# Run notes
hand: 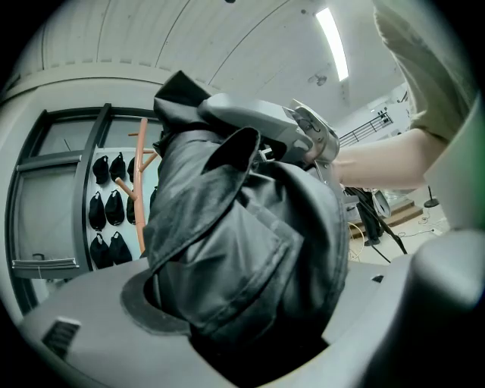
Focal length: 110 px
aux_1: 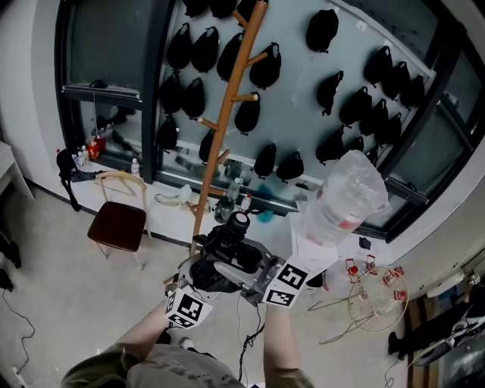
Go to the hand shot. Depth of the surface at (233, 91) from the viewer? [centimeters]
Approximately 136.8 cm.
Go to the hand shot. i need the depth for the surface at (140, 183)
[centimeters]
Somewhere near 32.6 cm.
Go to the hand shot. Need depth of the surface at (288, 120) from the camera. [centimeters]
8.1 cm, roughly.
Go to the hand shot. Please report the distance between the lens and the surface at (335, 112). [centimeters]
Its depth is about 208.4 cm.
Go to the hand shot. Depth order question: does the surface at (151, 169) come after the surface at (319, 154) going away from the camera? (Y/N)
Y
